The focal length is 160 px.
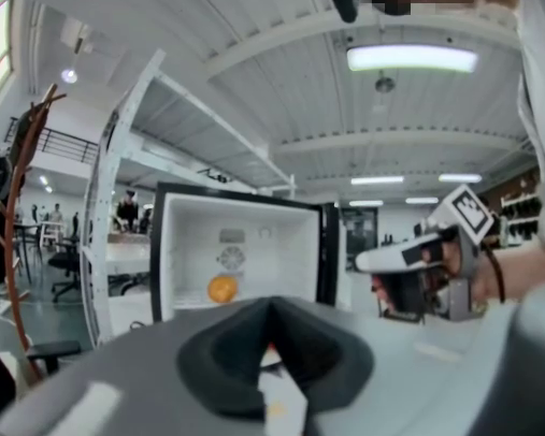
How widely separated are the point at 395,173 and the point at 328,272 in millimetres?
4760

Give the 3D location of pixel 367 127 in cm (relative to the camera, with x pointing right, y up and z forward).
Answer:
(151.0, 144.0, 217.3)

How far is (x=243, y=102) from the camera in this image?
1880 millimetres

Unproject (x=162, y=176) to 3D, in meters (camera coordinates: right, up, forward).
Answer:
(-0.529, 0.201, 0.678)

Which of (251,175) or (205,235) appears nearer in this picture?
(205,235)

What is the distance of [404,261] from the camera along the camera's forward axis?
0.15m

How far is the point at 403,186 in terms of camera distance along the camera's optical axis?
4.34 metres

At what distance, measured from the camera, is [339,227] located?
0.42 m

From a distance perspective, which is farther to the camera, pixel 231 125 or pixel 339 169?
pixel 339 169

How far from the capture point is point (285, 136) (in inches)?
106.14

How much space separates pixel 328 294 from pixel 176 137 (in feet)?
4.46

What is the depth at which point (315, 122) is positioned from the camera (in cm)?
226.3

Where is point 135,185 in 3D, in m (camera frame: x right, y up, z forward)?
(-0.899, 0.216, 0.864)

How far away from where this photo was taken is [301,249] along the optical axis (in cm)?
47.8

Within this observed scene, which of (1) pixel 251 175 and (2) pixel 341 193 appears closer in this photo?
(1) pixel 251 175

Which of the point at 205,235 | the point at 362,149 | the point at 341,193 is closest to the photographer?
the point at 205,235

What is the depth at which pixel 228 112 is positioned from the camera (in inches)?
69.04

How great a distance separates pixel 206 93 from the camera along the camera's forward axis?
143.8 cm

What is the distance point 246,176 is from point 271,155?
87.5cm

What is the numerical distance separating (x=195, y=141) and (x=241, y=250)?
1.03m

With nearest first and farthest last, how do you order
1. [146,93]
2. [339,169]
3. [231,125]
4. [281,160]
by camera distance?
1. [146,93]
2. [231,125]
3. [281,160]
4. [339,169]

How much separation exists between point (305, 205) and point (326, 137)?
2647 mm

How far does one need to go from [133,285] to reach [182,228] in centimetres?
115.4
